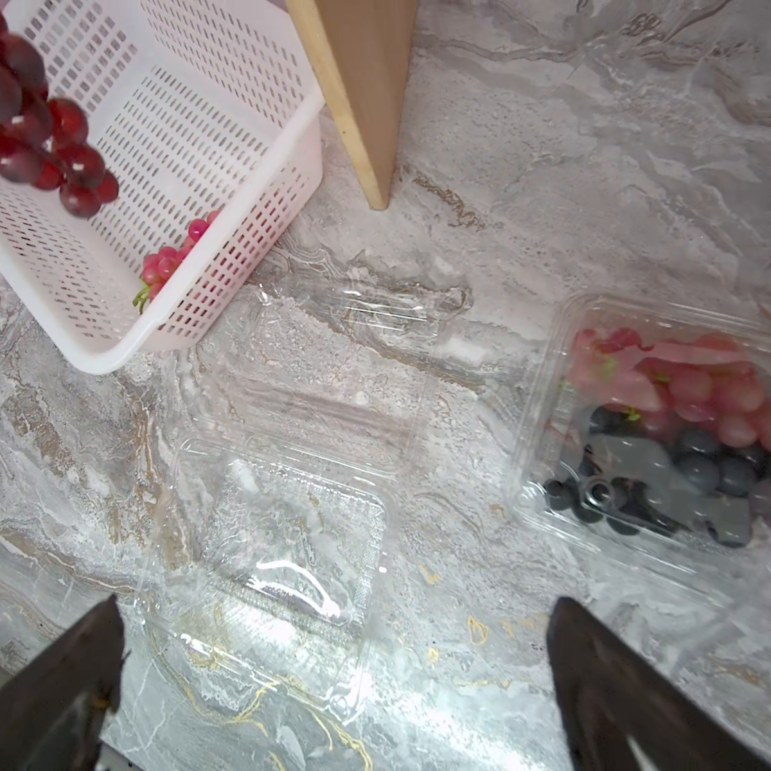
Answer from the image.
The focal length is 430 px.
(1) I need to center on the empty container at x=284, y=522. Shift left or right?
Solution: Left, as far as I can tell.
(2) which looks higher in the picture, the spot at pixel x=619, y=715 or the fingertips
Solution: The fingertips are higher in the picture.
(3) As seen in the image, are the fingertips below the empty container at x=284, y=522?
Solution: Yes.
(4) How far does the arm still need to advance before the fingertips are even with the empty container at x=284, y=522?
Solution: Roughly 19.5 cm.
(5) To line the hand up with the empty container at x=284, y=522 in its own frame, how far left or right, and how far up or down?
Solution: It's 3.6 cm to the left and 15.9 cm down in the gripper's frame.
